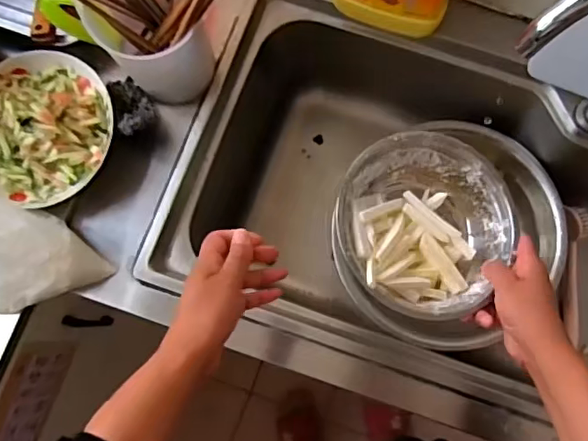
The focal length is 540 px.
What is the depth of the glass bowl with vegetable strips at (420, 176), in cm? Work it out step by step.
Endpoints: (423, 129), (423, 319)
True span ~ 19.2 cm
Span in pixels = 319 - 129 = 190 px
Distance from the camera = focal length * true span / span in pixels = 540 * 19.2 / 190 = 54.6 cm
